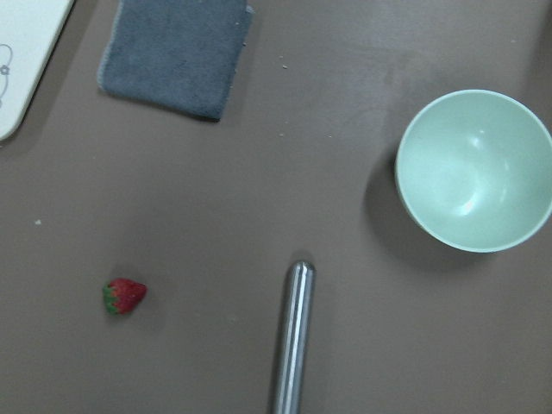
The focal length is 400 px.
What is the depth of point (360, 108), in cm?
38.7
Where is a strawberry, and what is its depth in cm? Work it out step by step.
Pixel: (123, 293)
Edge pixels: (103, 295), (144, 295)
Span in pixels = 144 - 103 = 41 px
True span: about 3.4 cm
Depth = focal length * true span / span in pixels = 400 * 3.4 / 41 = 33.2 cm
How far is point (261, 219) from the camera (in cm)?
37.8
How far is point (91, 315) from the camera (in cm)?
37.1
